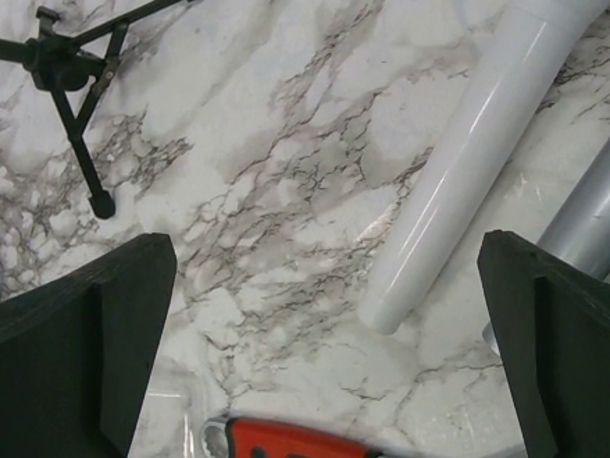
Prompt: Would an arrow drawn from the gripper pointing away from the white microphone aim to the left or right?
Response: left

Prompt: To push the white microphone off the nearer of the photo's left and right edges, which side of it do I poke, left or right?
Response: left

